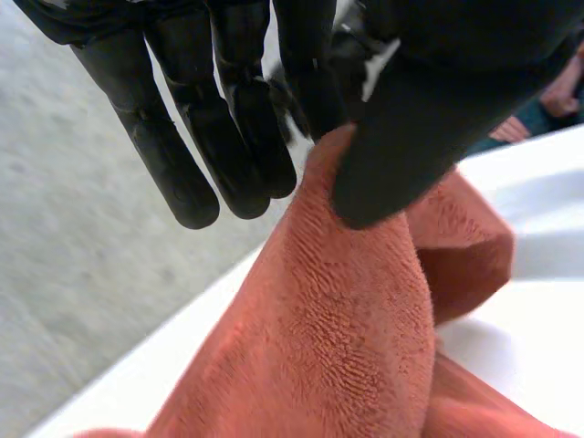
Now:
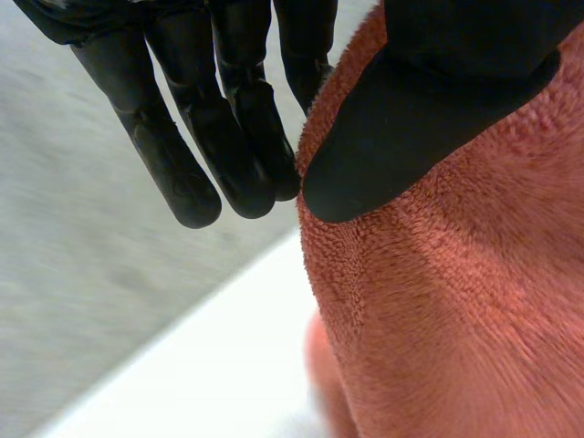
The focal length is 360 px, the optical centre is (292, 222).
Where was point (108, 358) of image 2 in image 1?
[42, 405]
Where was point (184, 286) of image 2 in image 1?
[124, 327]
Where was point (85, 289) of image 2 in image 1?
[18, 339]
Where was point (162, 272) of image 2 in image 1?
[101, 315]
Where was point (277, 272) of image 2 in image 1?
[210, 314]
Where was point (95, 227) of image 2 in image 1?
[29, 278]
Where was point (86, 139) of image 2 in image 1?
[19, 192]
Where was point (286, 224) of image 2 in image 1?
[231, 257]
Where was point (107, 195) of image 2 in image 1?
[42, 245]
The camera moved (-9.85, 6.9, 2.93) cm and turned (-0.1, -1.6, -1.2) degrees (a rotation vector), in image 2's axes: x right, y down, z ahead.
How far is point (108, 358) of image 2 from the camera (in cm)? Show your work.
Match in image 1: (42, 405)
Lens distortion: small
Without the rotation = (42, 405) rotated by (0.1, 1.6, 1.2) degrees = (53, 396)
Parallax in x = 53 - 108 = -55 px
Pixels from centre = 53 - 292 = -239 px
Depth = (focal length × move right - pixels from centre × move ahead) / parallax = (360 × (-9.85) - (-239) × 2.93) / (-55) = (-3546 - (-700.27)) / (-55) = -2845.73 / (-55) = 51.7 cm
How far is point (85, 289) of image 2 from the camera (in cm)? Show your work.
Match in image 1: (18, 339)
Lens distortion: small
Without the rotation = (18, 339) rotated by (0.1, 1.6, 1.2) degrees = (31, 330)
Parallax in x = 31 - 85 = -54 px
Pixels from centre = 31 - 292 = -261 px
Depth = (focal length × move right - pixels from centre × move ahead) / parallax = (360 × (-9.85) - (-261) × 2.93) / (-54) = (-3546 - (-764.73)) / (-54) = -2781.27 / (-54) = 51.5 cm
